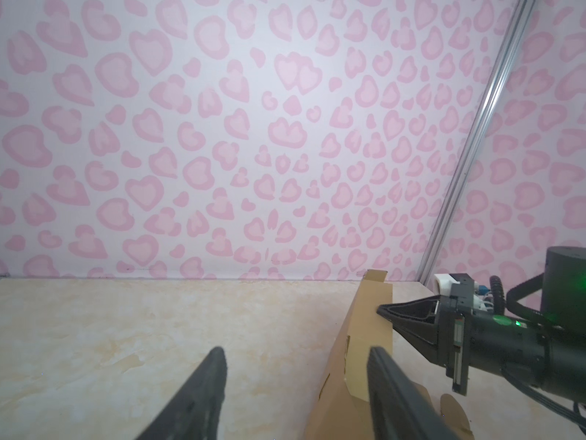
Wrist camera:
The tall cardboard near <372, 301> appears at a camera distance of 34.5 cm.
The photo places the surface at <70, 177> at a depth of 50.1 cm.
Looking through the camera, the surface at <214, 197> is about 60.2 cm away.
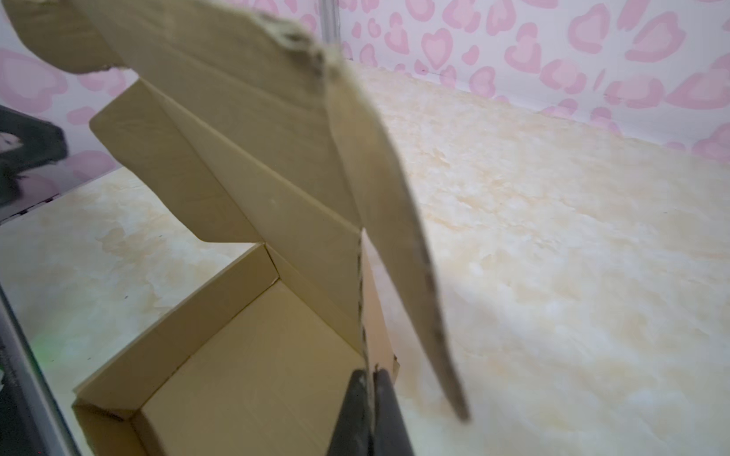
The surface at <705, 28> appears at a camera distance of 39.5 cm.
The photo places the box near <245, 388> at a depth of 24.7 cm.
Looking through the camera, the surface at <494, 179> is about 41.9 cm away.
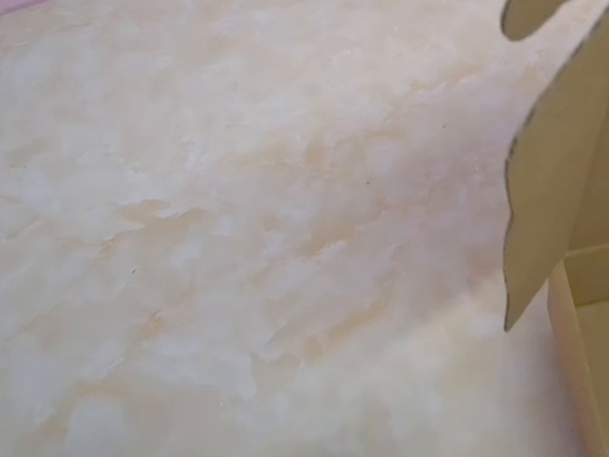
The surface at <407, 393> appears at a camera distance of 29.4 cm.
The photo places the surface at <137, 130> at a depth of 43.3 cm.
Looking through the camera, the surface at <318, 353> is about 31.8 cm away.
